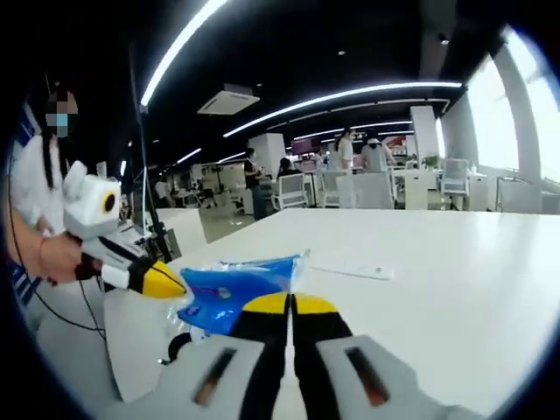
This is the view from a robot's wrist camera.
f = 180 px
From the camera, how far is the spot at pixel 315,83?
Somewhere near 299.6 cm.
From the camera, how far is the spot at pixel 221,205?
Somewhere near 542.5 cm.
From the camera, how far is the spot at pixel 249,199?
Somewhere near 447.3 cm.
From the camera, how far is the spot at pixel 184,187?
Somewhere near 520.5 cm.
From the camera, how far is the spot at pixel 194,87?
Somewhere near 229.9 cm.
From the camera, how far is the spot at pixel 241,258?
Somewhere near 61.8 cm.
